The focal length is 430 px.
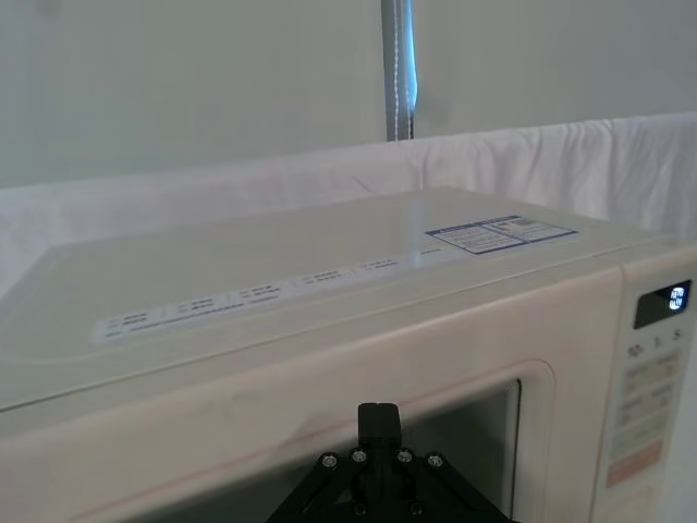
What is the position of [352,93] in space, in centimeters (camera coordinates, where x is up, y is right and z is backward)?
(30.5, 0.2, -77.4)

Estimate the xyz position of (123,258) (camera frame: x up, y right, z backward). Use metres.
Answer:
(0.003, -0.179, -0.338)

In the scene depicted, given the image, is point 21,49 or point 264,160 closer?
point 264,160

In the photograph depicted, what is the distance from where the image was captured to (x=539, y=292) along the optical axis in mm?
230

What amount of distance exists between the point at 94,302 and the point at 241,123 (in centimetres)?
53.5

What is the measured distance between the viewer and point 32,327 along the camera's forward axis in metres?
0.223

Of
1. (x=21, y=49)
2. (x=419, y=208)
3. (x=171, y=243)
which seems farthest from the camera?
(x=21, y=49)

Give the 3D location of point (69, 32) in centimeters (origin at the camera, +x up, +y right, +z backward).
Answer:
(32.5, -39.8, -60.3)

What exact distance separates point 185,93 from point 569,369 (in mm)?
666

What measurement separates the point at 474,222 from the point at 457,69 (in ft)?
1.919

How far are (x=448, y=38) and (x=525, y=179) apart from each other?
34.2 centimetres

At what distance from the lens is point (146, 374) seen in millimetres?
175

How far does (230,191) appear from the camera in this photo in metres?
0.497

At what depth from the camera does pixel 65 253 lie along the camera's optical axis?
0.371 meters

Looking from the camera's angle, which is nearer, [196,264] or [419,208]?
[196,264]

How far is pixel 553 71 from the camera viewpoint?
90.2 centimetres

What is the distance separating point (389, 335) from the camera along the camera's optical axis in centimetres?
19.8

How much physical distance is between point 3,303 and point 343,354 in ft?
0.720

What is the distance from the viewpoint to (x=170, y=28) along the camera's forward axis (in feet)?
2.119

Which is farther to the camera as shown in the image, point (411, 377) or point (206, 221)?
point (206, 221)

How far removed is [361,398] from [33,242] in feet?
1.366

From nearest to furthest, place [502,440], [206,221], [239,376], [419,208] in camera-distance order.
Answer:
[239,376] < [502,440] < [419,208] < [206,221]

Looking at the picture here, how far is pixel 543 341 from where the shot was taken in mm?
236
